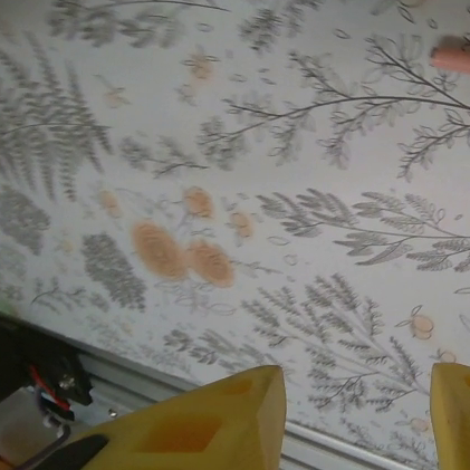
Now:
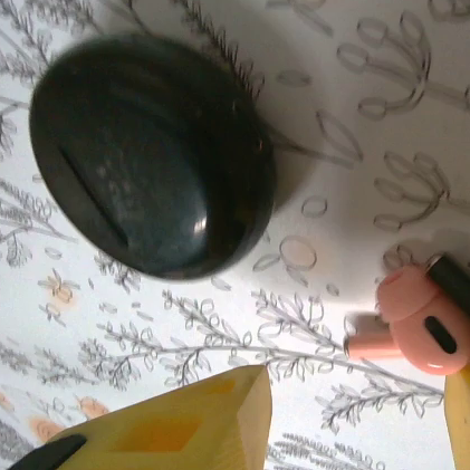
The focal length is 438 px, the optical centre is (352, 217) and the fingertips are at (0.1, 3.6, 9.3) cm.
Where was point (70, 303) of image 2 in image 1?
[206, 79]
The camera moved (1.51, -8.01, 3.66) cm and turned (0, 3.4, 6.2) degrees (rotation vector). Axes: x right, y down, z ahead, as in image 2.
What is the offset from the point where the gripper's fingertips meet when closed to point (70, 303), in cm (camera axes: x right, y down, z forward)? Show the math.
Same point in image 1: (206, 79)
Lens distortion: small
Without the rotation = (206, 79) rotated by (0, -3.4, -6.2) degrees = (162, 94)
Disparity in y = 94 - 303 = -209 px
Pixels from centre = 94 - 217 = -123 px
Depth = (focal length * move down - pixels from centre * move ahead) / disparity = (438 * (-8.01) - (-123) * 3.66) / (-209) = (-3508.38 - (-450.18)) / (-209) = -3058.2 / (-209) = 14.6 cm
Right of the camera = (x - centre x) * depth / focal length = (70 - 352) * 14.6 / 438 = -9.4 cm
Down from the camera = (y - centre y) * depth / focal length = (303 - 217) * 14.6 / 438 = 2.9 cm
Offset = (right, down, depth) - fingertips = (-9.4, 2.9, 14.6) - (0.1, 3.6, 9.3) = (-9.5, -0.7, 5.3) cm
Between the fingers? no
